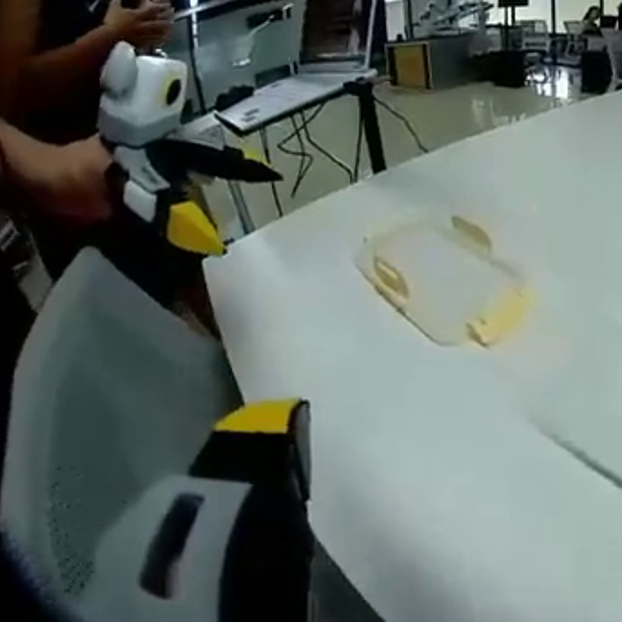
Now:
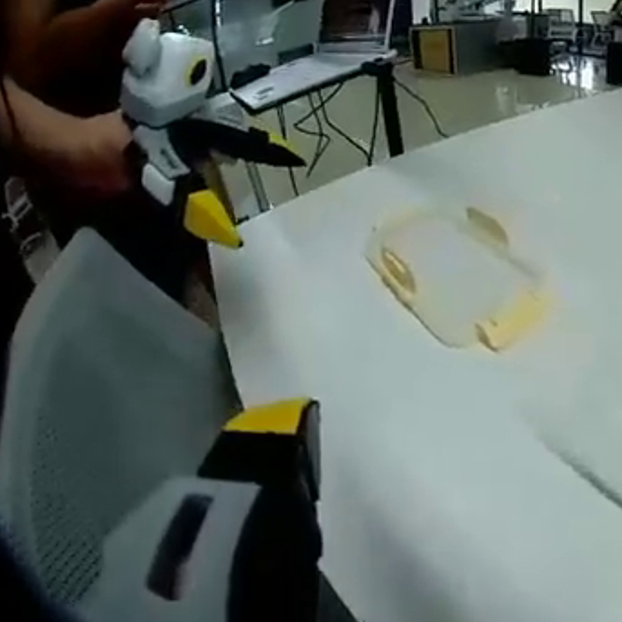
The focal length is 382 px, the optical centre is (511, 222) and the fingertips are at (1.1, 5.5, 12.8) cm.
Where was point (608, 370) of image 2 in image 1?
[594, 360]
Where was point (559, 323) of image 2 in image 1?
[544, 319]
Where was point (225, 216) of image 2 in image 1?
[208, 224]
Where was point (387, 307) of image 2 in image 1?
[379, 311]
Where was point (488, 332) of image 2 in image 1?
[479, 330]
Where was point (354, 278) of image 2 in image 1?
[346, 286]
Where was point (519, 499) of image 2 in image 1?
[517, 482]
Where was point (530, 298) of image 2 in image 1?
[517, 297]
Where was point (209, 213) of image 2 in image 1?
[192, 221]
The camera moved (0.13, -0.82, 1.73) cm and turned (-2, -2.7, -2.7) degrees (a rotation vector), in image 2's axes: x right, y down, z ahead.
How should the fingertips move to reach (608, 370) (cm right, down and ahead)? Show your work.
In image 1: (594, 360)
Lens distortion: too large to triangulate
Depth ≈ 24.8 cm
Right of the camera ≈ 6.8 cm
Down from the camera ≈ 10.4 cm
From the fingertips = (right, down, depth) − fingertips = (6.8, 10.4, 24.8) − (1.1, 5.5, 12.8) = (5.7, 4.9, 12.0) cm
Between the fingers? no
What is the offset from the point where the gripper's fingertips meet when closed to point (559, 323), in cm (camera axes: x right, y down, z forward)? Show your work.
In image 1: (544, 319)
Lens distortion: small
With the camera's turn undone = (544, 319) rotated by (2, 2.7, 2.7) degrees = (558, 307)
Disparity in y = 307 − 323 = -16 px
Pixels from centre = 307 − 222 = 85 px
Depth = (focal length × move down − pixels from centre × move ahead) / disparity = (382 × (-0.82) − 85 × 1.73) / (-16) = (-313.24 − 147.05) / (-16) = -460.29 / (-16) = 28.8 cm
Right of the camera ≈ 3.8 cm
Down from the camera ≈ 7.8 cm
From the fingertips = (right, down, depth) − fingertips = (3.8, 7.8, 28.8) − (1.1, 5.5, 12.8) = (2.7, 2.3, 16.0) cm
Between the fingers? no
